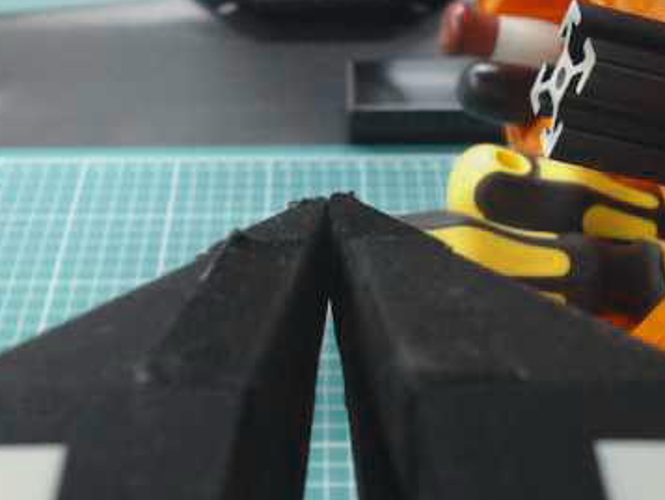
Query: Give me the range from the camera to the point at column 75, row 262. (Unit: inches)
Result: Roughly 22 in.
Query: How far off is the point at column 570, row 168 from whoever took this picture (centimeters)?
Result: It's roughly 32 cm from the lens.
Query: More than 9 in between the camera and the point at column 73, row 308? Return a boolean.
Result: true
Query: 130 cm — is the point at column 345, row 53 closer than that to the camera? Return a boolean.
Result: true
